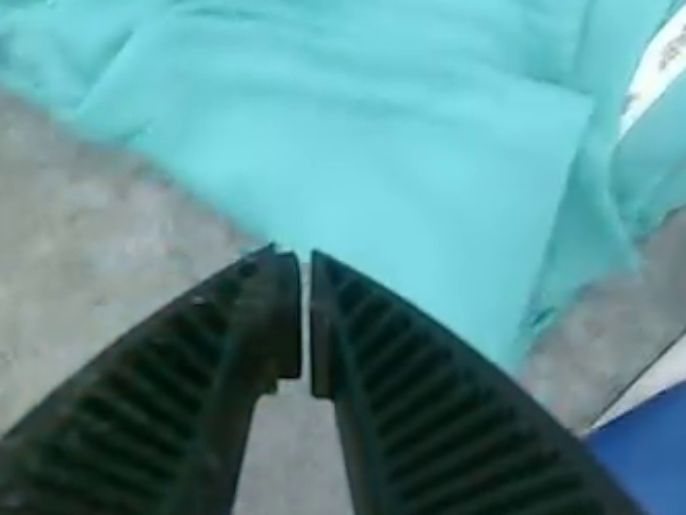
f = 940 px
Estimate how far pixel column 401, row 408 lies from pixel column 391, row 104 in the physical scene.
5.4 inches

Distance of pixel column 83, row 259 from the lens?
9.6 inches

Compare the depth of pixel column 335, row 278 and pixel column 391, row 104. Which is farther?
pixel column 391, row 104

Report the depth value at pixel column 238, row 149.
9.1 inches

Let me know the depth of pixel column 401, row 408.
4.1 inches

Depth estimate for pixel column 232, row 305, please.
4.8 inches

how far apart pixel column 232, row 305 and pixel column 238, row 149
4.5 inches

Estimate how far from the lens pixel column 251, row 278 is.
5.1 inches

